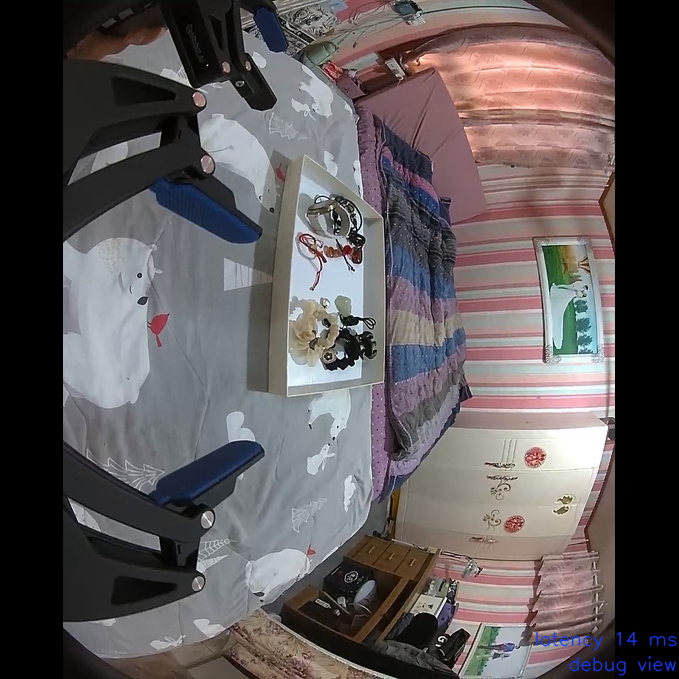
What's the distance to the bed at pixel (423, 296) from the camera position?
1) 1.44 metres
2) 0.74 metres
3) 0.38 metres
1
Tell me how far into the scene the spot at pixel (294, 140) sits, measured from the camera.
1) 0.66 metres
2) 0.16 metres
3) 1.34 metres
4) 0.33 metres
4
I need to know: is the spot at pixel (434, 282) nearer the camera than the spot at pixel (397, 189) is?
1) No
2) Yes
1
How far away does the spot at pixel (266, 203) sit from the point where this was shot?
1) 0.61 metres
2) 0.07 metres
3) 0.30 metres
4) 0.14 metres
3
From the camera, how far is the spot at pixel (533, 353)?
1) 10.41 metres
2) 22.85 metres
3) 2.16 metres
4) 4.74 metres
3
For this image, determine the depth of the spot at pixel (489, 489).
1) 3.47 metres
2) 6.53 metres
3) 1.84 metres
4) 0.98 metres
3
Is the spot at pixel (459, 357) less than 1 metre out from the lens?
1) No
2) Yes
1
